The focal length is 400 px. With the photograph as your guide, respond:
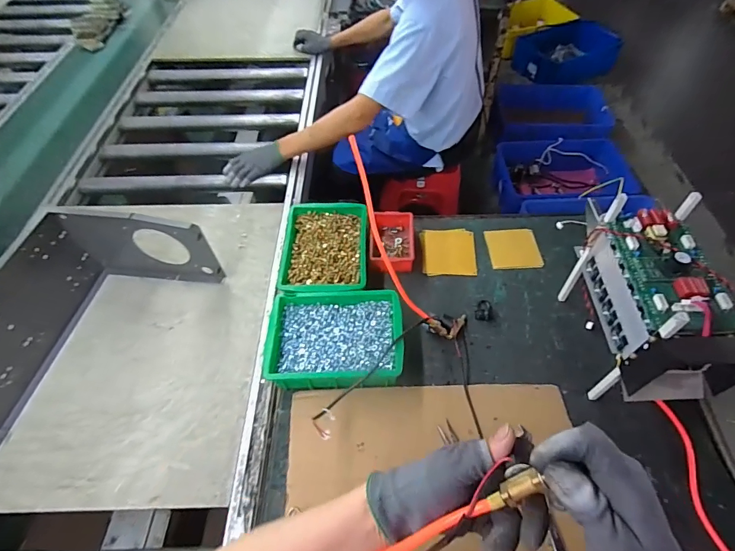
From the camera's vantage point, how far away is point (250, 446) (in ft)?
2.295

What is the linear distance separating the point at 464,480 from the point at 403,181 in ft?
4.075

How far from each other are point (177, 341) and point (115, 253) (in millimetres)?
281

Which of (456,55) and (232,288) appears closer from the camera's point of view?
(232,288)

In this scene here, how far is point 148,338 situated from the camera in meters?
0.822

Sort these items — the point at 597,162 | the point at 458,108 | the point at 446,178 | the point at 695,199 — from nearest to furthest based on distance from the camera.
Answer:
the point at 695,199, the point at 458,108, the point at 446,178, the point at 597,162

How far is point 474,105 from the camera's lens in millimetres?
1241

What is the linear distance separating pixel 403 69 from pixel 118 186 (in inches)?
33.71

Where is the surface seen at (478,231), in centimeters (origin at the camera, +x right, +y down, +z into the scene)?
(26.9, -10.5, 94.2)

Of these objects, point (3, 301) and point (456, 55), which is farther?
point (456, 55)

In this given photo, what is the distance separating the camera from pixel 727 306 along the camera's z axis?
512mm

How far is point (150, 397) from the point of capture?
75.7 cm

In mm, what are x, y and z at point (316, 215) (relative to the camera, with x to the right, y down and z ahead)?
(-113, -137, 922)

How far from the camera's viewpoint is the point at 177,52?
1595 millimetres

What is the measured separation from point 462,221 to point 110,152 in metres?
1.060

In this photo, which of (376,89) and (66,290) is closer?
(66,290)

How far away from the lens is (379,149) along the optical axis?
4.378ft

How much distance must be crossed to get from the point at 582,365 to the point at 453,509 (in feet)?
1.828

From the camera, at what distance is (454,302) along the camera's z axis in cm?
83.1

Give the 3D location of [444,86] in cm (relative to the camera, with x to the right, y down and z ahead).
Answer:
(21.5, -51.9, 108.9)

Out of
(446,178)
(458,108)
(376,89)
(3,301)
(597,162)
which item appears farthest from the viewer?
(597,162)

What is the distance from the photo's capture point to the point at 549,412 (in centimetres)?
68.5

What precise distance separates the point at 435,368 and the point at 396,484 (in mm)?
438
